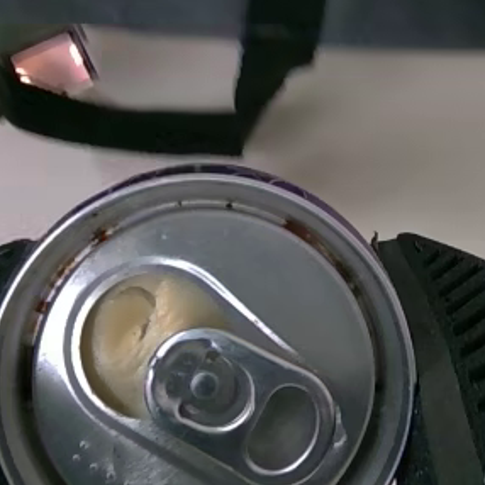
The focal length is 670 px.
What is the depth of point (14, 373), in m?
0.09
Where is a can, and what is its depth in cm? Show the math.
Location: (202, 367)
Endpoints: (8, 479), (391, 288)
Apparent size = √((391 - 8)² + (479 - 288)²) = 428 px
Physical size ≈ 5.5 cm
Distance = focal length × physical size / apparent size = 670 × 5.5 / 428 = 8.6 cm
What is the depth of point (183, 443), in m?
0.09
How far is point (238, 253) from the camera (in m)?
0.09
